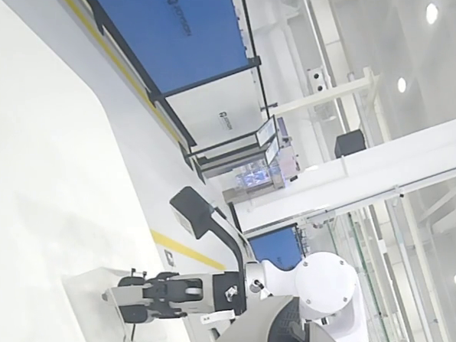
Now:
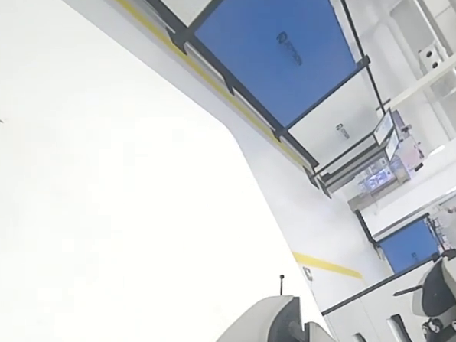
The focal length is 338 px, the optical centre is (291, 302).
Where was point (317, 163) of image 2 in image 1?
[195, 143]
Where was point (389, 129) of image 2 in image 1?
[271, 135]
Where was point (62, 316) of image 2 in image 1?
out of view
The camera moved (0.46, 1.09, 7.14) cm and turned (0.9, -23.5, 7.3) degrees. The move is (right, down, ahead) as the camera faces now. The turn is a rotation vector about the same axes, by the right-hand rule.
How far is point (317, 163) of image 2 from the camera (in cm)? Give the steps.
In image 1: (195, 143)
Lens distortion: small
With the camera's turn undone = (195, 143) rotated by (-0.9, 23.5, -7.3) degrees = (318, 160)
Parallax in y = 160 - 163 = -3 px, too small to triangulate
Depth ≈ 375.9 cm
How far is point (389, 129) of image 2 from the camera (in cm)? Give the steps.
In image 1: (271, 135)
Lens distortion: small
With the camera's turn undone = (271, 135) rotated by (-0.9, 23.5, -7.3) degrees = (391, 129)
Parallax in x = 391 - 389 = 2 px, too small to triangulate
Depth ≈ 321.2 cm
